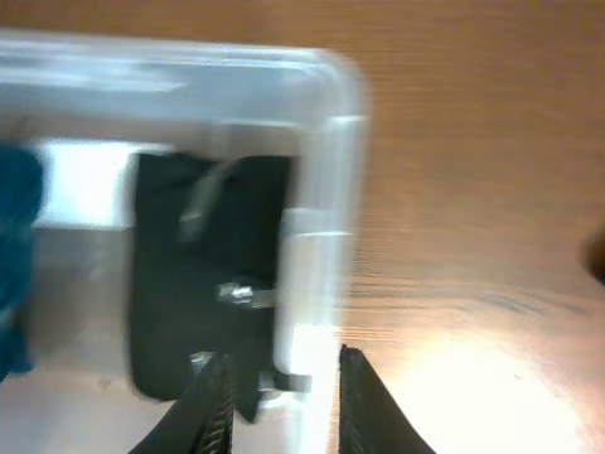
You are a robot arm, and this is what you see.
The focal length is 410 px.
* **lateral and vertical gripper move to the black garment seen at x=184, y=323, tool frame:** Left: 2.3 in; down: 4.3 in
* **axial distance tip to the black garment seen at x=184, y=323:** 6.2 in
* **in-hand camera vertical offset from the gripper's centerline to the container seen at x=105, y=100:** Up: 1.0 in
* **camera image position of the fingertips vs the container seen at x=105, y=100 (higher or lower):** Lower
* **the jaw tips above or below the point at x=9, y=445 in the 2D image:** Above
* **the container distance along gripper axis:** 11.1 in
